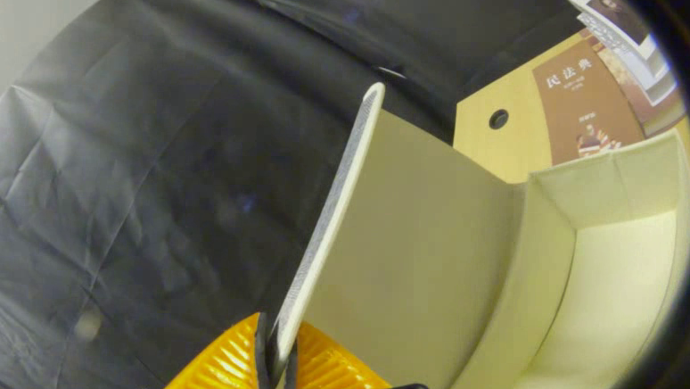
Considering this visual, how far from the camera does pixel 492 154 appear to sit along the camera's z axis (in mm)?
596

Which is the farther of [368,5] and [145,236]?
[368,5]

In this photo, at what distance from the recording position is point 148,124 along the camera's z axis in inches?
23.61

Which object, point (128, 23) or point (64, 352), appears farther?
point (128, 23)

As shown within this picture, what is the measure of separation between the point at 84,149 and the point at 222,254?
49.0 centimetres

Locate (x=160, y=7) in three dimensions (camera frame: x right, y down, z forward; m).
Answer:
(-0.572, -0.767, 0.658)

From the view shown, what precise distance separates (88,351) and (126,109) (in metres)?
0.757

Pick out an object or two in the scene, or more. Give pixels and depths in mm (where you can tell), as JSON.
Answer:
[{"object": "open storage box", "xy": [592, 290]}, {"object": "yellow panel", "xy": [516, 129], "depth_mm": 538}]

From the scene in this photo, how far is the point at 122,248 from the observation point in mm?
518

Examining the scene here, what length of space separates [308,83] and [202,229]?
1.777 ft

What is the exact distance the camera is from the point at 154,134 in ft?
1.975

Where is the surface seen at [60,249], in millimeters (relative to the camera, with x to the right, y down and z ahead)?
(-675, 153, 444)

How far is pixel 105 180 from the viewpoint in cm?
53.1

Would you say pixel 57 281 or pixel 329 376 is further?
pixel 57 281

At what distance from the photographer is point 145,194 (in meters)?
0.568

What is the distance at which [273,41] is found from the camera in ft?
2.471

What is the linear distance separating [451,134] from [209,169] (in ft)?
2.498

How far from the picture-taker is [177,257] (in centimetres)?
56.8
